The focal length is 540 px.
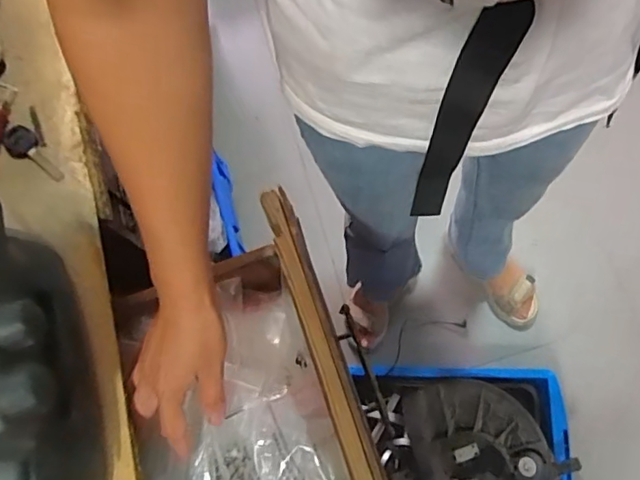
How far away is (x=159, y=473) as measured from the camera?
0.471 m

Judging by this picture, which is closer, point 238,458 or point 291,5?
point 291,5

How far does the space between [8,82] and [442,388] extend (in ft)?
2.651

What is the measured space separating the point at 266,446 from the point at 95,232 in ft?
0.771

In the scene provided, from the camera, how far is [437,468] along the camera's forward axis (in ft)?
3.079

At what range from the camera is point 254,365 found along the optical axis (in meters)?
0.496

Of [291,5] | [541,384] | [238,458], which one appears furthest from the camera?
[541,384]

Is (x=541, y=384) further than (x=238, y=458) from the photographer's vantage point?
Yes

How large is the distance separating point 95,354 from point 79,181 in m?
0.162

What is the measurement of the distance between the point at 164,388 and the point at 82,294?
0.111 metres

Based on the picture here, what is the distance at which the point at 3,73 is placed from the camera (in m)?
0.567

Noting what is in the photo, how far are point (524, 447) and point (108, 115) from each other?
828mm

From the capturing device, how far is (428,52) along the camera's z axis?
36.7cm

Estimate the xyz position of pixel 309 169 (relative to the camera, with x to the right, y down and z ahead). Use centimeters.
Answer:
(-1.7, -16.8, 133.9)

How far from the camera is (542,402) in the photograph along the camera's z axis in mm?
968

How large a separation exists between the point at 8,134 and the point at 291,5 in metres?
0.304

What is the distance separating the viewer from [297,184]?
132.7 centimetres

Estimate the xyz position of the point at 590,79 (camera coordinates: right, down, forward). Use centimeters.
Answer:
(21.6, -12.6, 41.3)

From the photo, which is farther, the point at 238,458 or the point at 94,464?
the point at 238,458

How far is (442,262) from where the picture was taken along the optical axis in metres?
1.229

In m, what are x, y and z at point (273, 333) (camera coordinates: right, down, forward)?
(-0.043, 0.095, 0.544)

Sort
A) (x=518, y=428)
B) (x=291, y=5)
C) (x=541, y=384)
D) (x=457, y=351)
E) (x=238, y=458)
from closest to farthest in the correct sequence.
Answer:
(x=291, y=5)
(x=238, y=458)
(x=518, y=428)
(x=541, y=384)
(x=457, y=351)

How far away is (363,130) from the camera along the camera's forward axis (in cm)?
47.1
